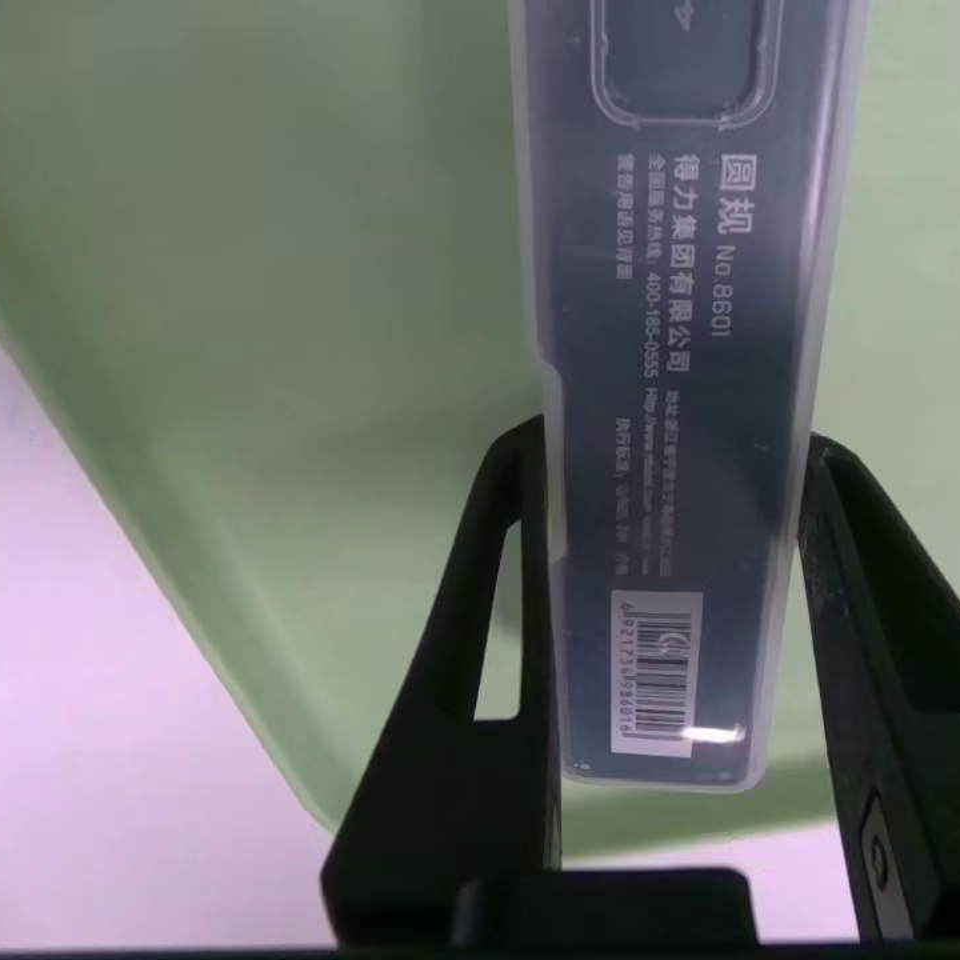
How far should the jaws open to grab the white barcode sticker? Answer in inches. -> 0.6
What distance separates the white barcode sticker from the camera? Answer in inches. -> 6.1
